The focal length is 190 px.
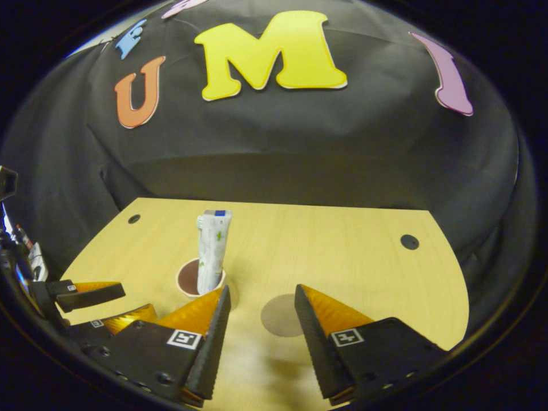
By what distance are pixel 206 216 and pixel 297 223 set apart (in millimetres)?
284

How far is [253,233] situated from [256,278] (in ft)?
0.46

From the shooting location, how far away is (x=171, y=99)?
0.39 meters

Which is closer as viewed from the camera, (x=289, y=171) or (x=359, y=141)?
(x=359, y=141)

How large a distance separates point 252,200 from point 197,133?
0.28 meters

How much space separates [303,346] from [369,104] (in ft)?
1.70

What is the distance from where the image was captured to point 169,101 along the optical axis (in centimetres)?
39.6

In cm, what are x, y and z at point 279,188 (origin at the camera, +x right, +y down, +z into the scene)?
(1.5, -5.4, 49.7)

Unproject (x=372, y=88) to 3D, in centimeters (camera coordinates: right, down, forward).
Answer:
(21.1, -27.9, 26.6)

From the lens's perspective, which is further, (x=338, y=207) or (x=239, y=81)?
(x=338, y=207)

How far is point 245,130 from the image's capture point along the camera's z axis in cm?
41.3

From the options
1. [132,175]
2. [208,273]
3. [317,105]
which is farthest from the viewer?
[132,175]

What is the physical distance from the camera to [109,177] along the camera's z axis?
607 mm

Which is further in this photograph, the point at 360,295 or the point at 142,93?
the point at 142,93

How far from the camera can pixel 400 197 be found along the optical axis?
0.43 m

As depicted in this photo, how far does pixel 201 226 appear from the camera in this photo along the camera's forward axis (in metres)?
0.22

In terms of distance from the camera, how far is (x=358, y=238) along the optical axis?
15.42 inches

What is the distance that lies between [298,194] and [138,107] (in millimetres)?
640

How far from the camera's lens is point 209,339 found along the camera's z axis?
6.4 centimetres

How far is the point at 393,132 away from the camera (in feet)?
1.03

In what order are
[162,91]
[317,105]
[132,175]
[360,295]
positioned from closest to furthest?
1. [360,295]
2. [317,105]
3. [162,91]
4. [132,175]

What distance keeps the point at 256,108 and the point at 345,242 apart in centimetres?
40.7

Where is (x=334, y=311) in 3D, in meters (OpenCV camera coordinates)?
(0.040, 0.076, 0.094)
